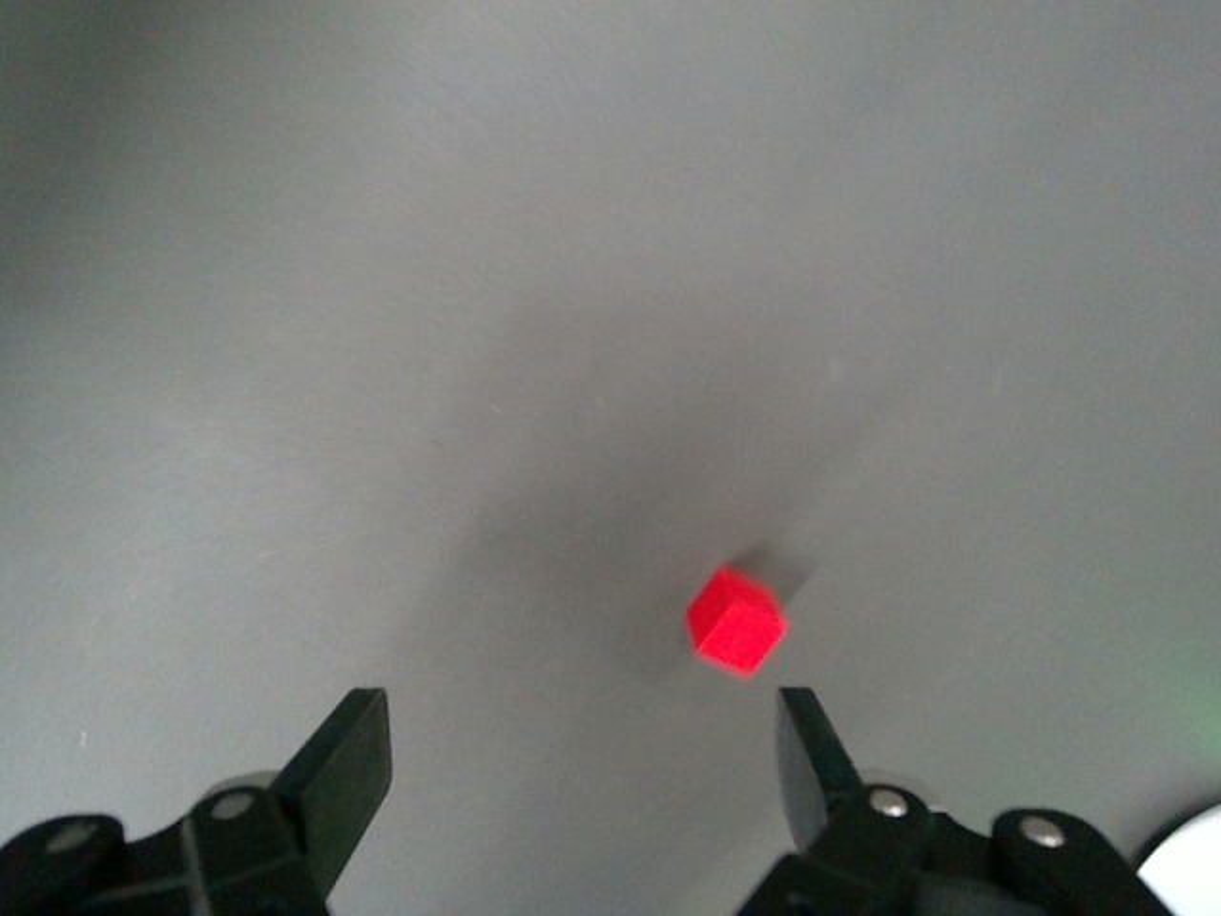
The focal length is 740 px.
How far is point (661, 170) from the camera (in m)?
0.316
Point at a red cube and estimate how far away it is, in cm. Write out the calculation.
Position in the image: (735, 621)
Edges: (699, 596), (769, 649)
Size in the image = sqrt((769 - 699)**2 + (649 - 596)**2) = 88 px
Physical size ~ 4.5 cm
Depth = focal length * physical size / size in the image = 740 * 4.5 / 88 = 37.8 cm
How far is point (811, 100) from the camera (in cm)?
31.0
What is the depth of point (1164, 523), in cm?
40.7
